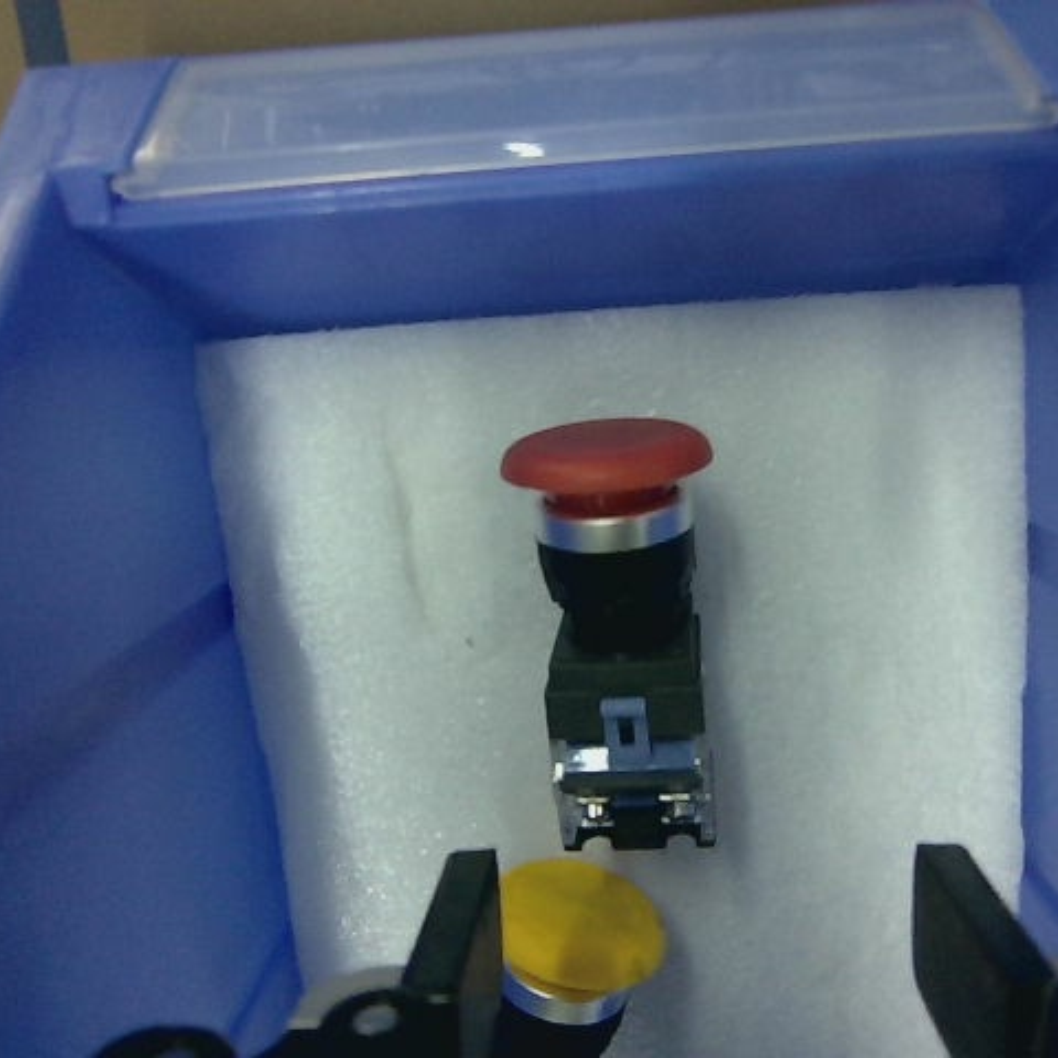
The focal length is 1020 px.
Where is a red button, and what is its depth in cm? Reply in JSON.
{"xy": [605, 463], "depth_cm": 17.5}
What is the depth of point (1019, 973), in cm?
11.3
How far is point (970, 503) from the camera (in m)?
0.218
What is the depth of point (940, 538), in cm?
22.0
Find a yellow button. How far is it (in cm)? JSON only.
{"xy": [585, 935], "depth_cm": 20.7}
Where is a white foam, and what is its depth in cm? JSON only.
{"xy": [860, 501], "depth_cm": 21.8}
